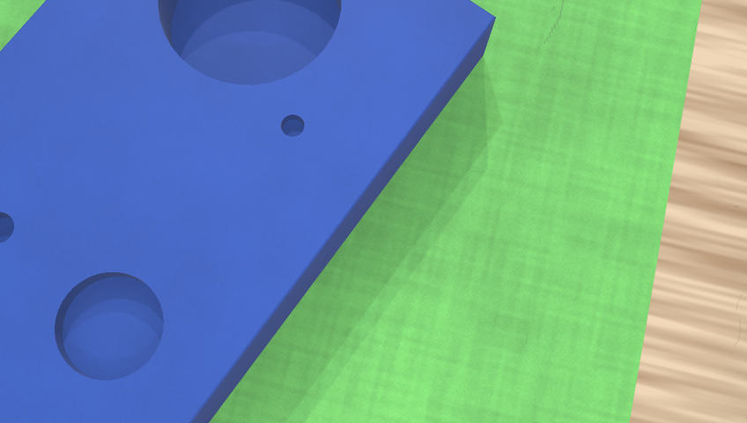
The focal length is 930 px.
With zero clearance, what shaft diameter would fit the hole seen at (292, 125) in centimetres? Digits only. 0.7
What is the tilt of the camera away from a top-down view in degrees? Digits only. 14
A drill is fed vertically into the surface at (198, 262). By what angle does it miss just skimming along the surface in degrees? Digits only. 90
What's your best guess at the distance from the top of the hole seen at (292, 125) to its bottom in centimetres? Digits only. 0.4
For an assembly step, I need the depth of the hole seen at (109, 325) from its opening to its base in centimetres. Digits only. 0.7
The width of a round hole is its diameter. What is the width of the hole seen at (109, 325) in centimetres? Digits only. 2.9
